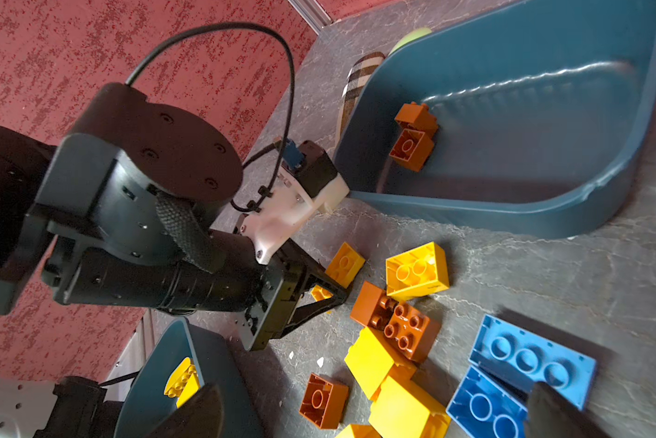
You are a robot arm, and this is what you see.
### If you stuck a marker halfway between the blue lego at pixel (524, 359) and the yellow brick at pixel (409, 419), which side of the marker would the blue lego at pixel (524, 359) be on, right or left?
right

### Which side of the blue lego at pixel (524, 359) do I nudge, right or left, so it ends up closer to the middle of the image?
right

